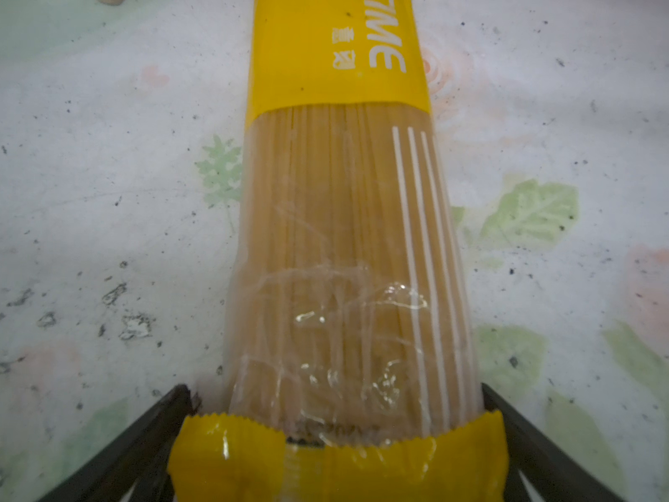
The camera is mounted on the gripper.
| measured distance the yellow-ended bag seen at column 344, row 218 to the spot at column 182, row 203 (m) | 0.08 |
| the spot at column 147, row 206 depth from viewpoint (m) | 0.12 |
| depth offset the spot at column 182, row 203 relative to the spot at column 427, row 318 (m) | 0.04 |
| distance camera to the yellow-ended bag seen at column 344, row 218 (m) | 0.09 |
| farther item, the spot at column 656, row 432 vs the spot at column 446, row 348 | spot at column 656, row 432 |
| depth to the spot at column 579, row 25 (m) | 0.17 |
